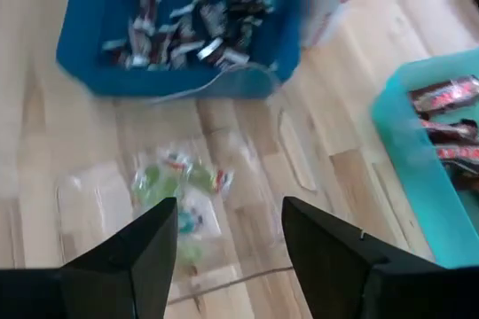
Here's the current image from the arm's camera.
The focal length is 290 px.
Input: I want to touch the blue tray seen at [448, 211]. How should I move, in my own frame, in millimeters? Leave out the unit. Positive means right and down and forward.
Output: [210, 81, 132]
